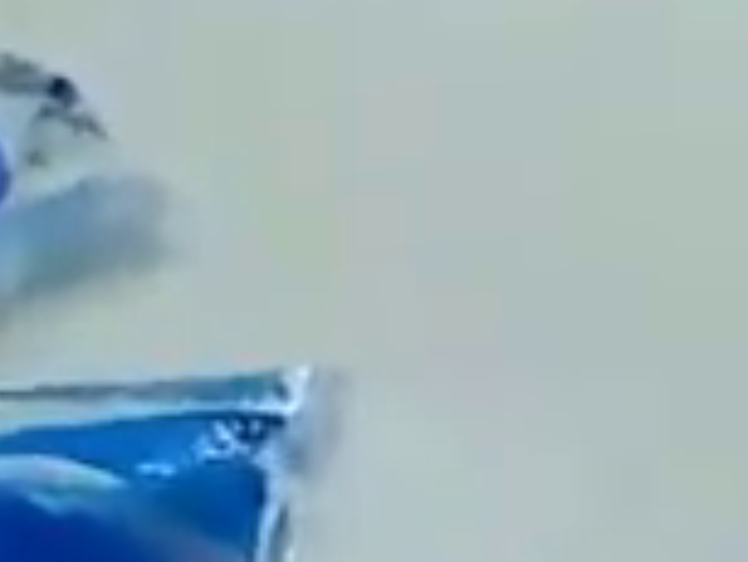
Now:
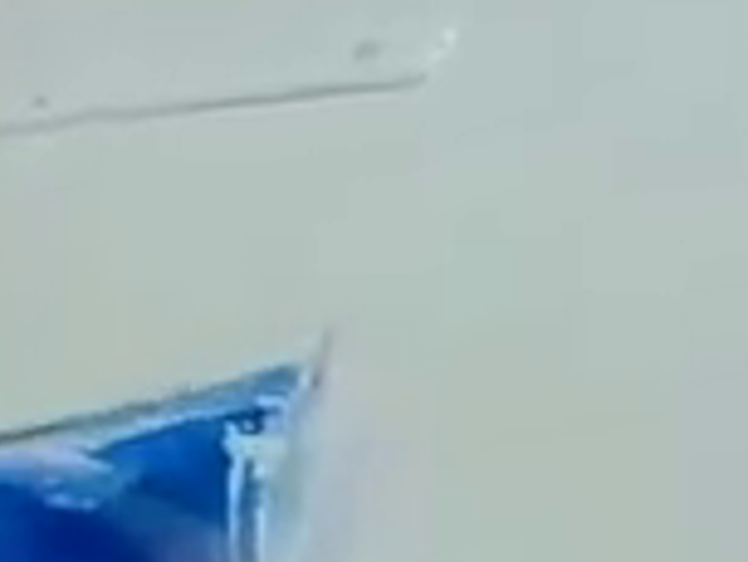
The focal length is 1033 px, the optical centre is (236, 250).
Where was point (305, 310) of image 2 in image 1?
[543, 108]
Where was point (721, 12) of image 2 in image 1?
out of view
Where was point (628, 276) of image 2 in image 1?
out of view
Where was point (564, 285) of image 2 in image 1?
out of view
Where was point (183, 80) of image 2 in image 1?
out of view
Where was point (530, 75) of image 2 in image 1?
out of view
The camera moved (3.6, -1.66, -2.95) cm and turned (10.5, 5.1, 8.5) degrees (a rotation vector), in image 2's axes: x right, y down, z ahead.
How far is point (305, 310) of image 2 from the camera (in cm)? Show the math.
Same point in image 1: (543, 108)
Lens distortion: too large to triangulate
Depth: about 31.5 cm
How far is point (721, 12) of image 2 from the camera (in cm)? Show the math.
Same point in image 1: out of view, so can't triangulate
Depth: about 39.9 cm
